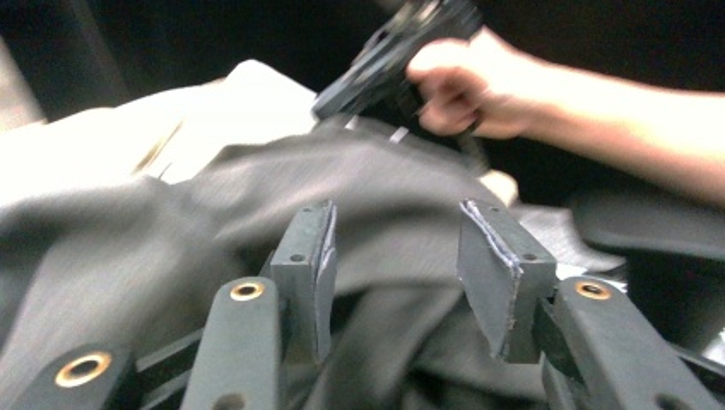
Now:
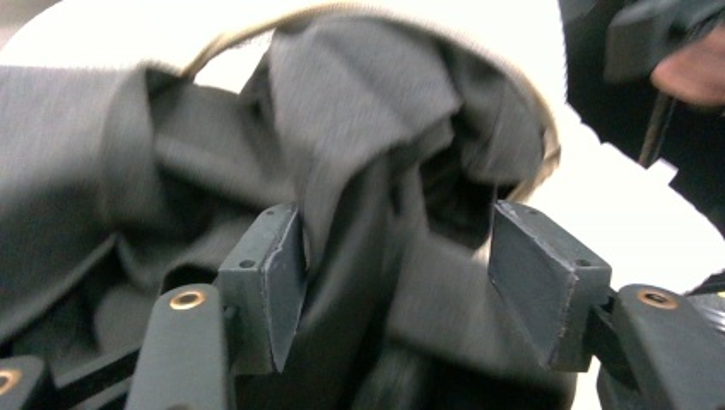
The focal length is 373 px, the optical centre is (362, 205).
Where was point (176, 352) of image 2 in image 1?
on the gripper
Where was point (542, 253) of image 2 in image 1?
on the gripper
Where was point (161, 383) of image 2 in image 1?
on the gripper
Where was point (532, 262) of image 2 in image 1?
on the gripper
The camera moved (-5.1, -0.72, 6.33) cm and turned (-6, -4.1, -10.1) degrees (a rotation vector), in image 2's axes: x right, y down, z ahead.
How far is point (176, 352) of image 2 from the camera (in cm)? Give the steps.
Same point in image 1: it moves with the camera, so can't triangulate
Depth by eye: about 5.5 cm
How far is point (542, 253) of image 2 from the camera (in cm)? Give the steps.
Same point in image 1: it moves with the camera, so can't triangulate
Depth by eye: about 7.5 cm
